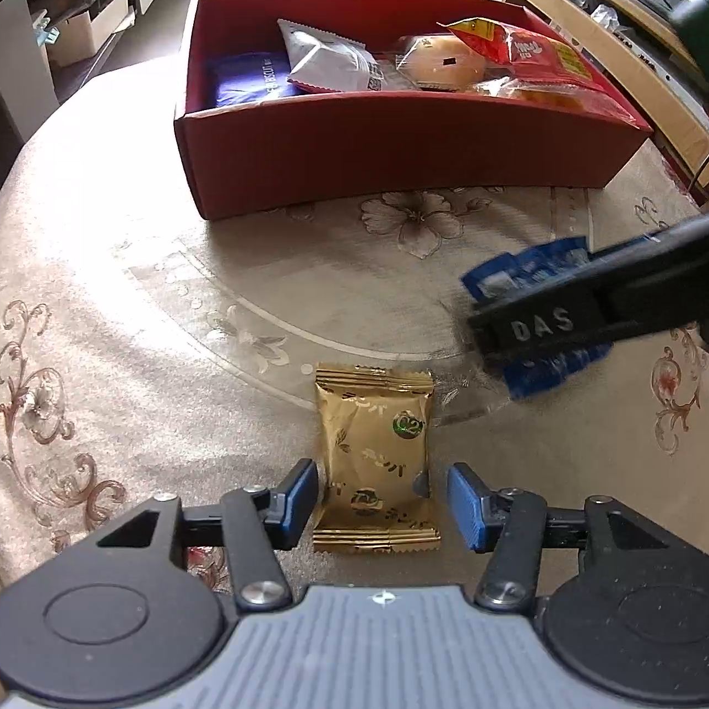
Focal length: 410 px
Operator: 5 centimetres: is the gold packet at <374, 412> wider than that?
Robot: no
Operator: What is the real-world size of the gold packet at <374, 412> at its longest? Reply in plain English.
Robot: From one end to the other, the gold packet at <374, 412> is roughly 6.6 centimetres.
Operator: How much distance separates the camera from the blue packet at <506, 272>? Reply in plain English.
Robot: The blue packet at <506, 272> lies at roughly 17.7 centimetres from the camera.
